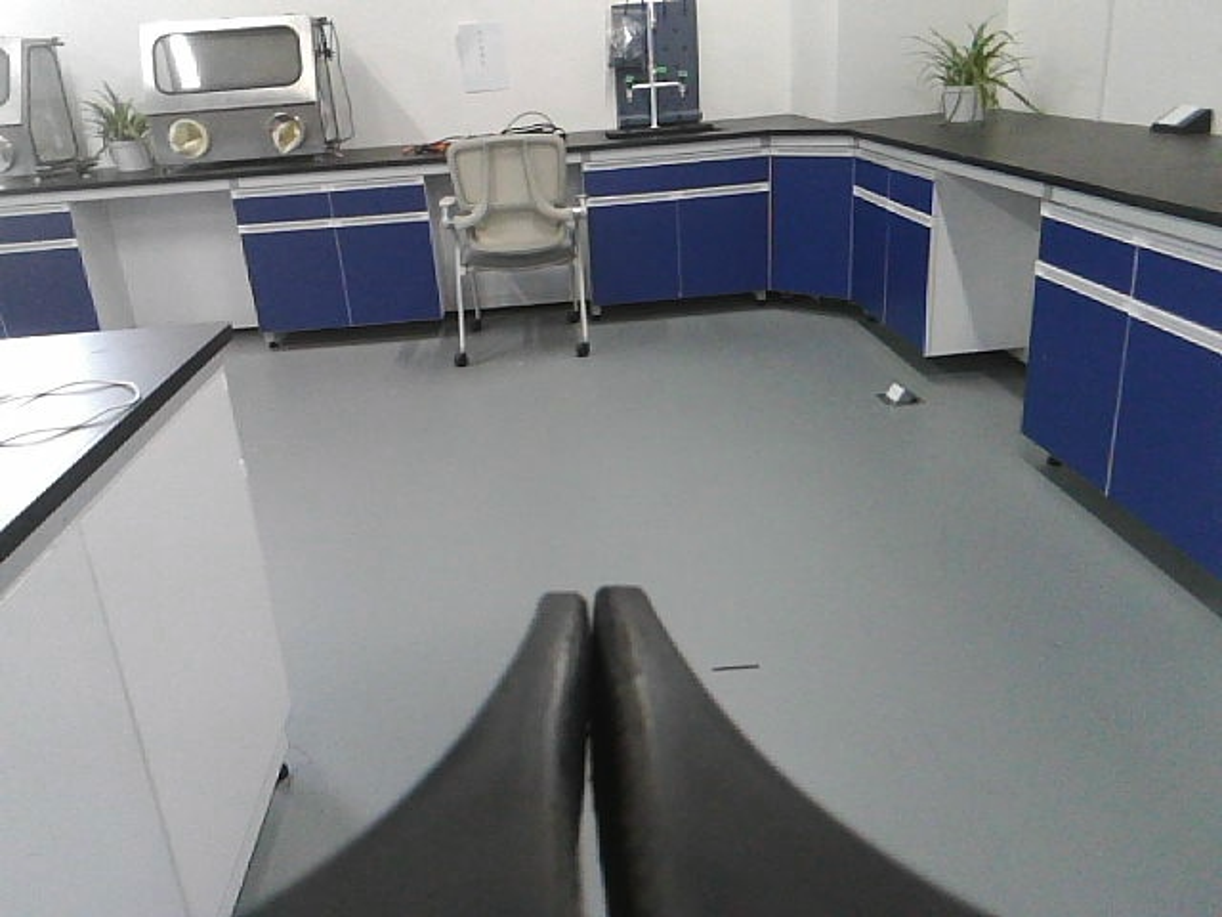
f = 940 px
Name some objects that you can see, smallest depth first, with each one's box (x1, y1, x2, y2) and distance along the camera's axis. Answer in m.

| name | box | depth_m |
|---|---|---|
| blue cabinet | [1134, 248, 1222, 332] | 1.819 |
| blue cabinet | [1109, 321, 1222, 575] | 1.943 |
| blue cabinet | [1039, 218, 1136, 294] | 2.158 |
| blue cabinet | [1022, 277, 1128, 491] | 2.219 |
| black device | [1151, 105, 1212, 134] | 2.807 |
| blue cabinet | [850, 159, 934, 353] | 3.413 |
| green potted plant | [918, 21, 1039, 122] | 3.546 |
| beige office chair | [441, 134, 590, 367] | 3.573 |
| blue cabinet | [769, 155, 855, 298] | 3.915 |
| silver oven | [139, 15, 351, 164] | 3.946 |
| blue cabinet | [233, 180, 441, 334] | 4.016 |
| green potted plant | [84, 84, 153, 172] | 4.033 |
| blue cabinet | [584, 157, 769, 306] | 4.093 |
| white paper sheet | [456, 23, 510, 94] | 4.428 |

